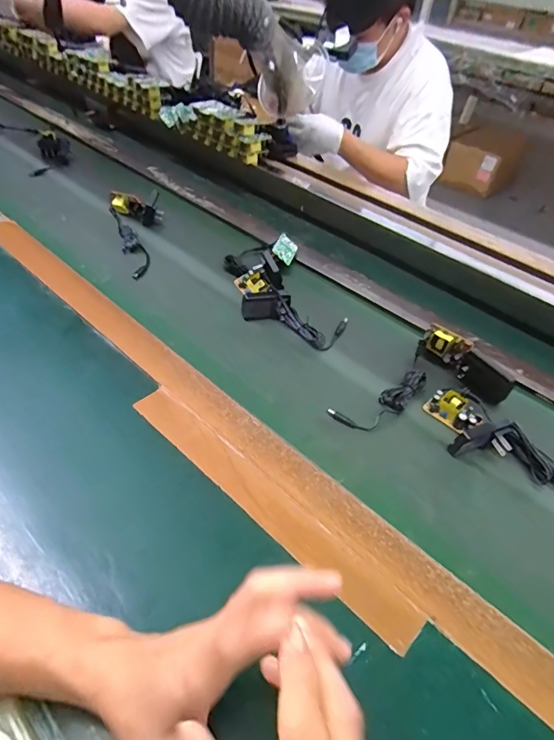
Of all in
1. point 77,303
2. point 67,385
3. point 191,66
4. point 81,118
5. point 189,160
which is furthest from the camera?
point 191,66

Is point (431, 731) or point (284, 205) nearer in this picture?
point (431, 731)

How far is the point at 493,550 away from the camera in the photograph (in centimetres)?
43.6

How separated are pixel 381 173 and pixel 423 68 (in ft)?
0.806

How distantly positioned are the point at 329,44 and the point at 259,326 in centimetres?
78.2

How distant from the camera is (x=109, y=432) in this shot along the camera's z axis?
0.489 m

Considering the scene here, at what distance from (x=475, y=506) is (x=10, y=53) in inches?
70.16

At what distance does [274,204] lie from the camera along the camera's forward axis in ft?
3.127

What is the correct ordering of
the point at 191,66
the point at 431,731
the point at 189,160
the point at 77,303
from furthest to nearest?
the point at 191,66, the point at 189,160, the point at 77,303, the point at 431,731

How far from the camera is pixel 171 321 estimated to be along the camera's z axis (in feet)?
2.051

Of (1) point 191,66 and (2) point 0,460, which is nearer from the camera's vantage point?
(2) point 0,460

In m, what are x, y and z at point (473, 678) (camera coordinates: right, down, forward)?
(0.152, 0.239, 0.349)

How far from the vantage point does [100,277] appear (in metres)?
0.708

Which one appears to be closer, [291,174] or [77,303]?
[77,303]

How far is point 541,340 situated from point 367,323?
26.2cm

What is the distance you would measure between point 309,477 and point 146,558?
0.563ft

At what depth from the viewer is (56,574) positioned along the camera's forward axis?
373mm

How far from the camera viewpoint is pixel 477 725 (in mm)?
328

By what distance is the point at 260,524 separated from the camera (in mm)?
419

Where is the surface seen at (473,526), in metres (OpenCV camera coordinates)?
(0.196, 0.156, 0.450)

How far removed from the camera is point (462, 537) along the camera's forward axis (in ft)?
1.463

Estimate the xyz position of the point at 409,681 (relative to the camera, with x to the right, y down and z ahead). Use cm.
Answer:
(10.1, 23.8, 34.5)

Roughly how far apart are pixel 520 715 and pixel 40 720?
340mm
